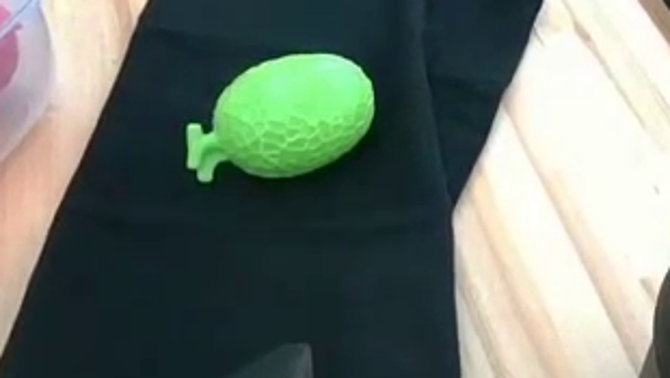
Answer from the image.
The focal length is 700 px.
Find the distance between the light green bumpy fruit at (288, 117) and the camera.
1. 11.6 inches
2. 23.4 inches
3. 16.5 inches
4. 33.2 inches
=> 1
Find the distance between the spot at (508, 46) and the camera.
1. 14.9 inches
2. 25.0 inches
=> 1
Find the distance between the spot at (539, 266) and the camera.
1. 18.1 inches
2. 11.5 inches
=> 2
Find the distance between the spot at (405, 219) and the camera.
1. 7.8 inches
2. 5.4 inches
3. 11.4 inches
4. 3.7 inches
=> 3
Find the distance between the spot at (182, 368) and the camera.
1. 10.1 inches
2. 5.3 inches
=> 1
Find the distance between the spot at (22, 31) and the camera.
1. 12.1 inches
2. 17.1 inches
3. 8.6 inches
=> 1
